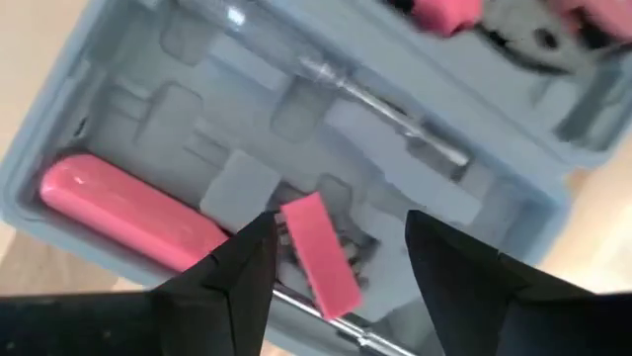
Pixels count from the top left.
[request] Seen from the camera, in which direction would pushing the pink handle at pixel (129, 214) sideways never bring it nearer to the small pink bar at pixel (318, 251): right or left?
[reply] left
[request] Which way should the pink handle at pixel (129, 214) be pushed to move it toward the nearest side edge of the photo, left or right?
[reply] left
